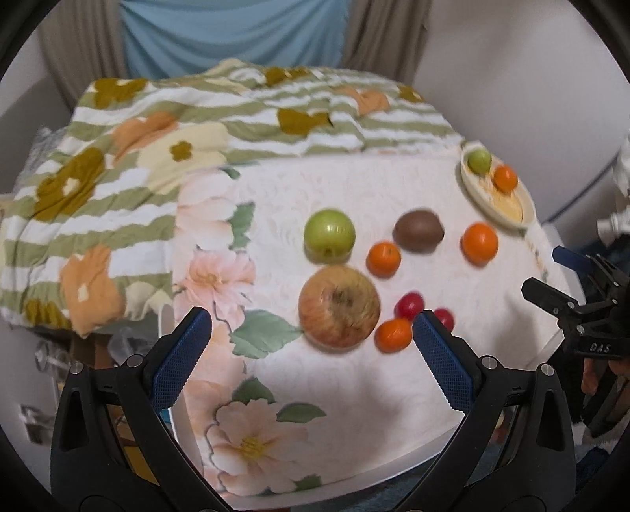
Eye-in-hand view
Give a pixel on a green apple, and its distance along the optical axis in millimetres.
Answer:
<328, 235>, 233 mm
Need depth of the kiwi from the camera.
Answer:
Roughly 264 mm from the viewpoint.
